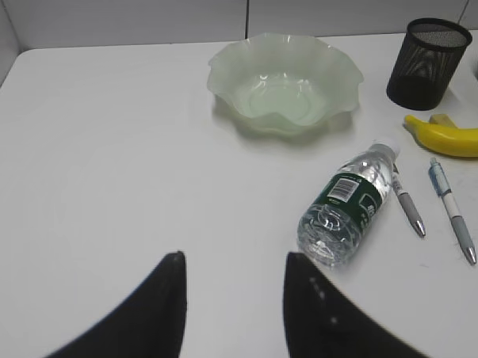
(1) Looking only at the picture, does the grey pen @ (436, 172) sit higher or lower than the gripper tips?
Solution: higher
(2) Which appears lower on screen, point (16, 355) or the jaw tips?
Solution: point (16, 355)
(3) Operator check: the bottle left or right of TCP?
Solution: right
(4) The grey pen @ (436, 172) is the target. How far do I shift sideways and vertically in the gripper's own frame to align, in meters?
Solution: 0.249 to the right and 0.094 down
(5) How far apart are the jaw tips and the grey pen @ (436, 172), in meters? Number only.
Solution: 0.435
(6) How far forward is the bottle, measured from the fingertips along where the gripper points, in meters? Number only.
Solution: 0.223
